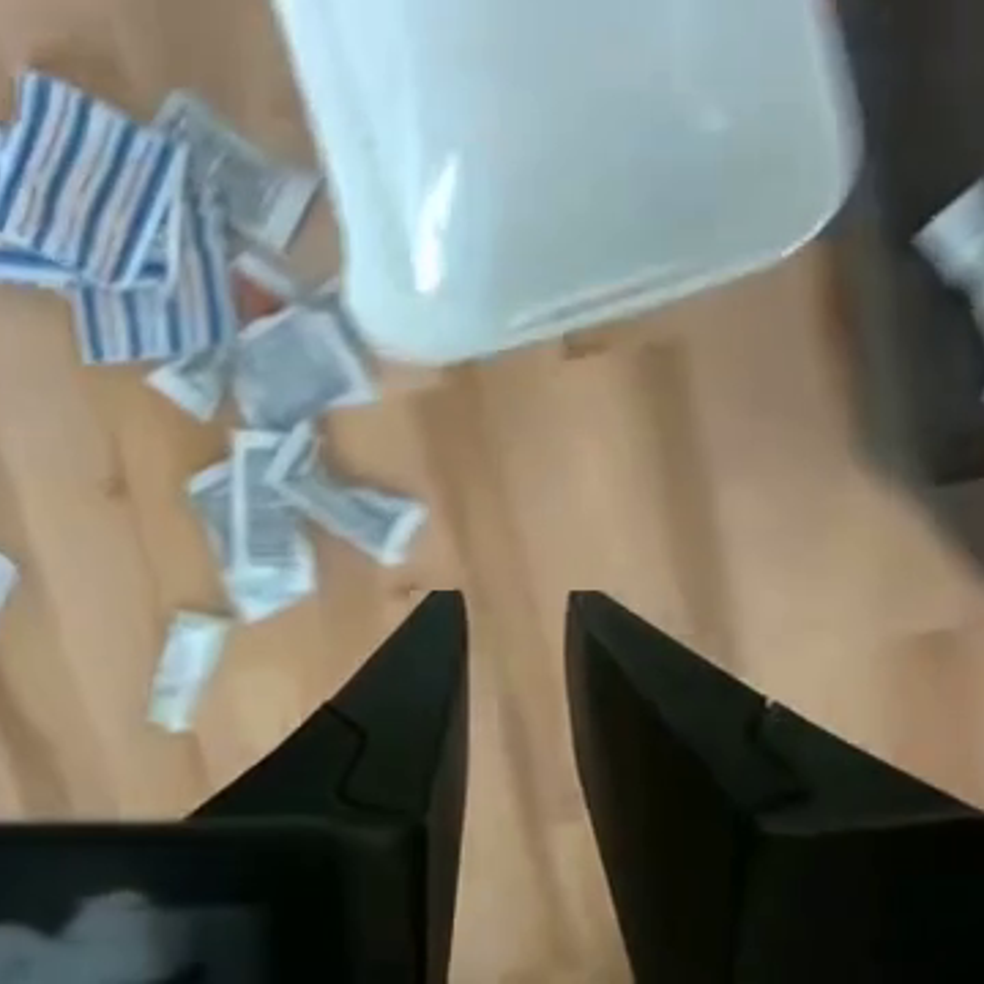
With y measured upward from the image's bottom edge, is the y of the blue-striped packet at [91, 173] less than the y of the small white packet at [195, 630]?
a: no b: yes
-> a
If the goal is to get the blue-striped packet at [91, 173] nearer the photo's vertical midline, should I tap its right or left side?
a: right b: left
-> b
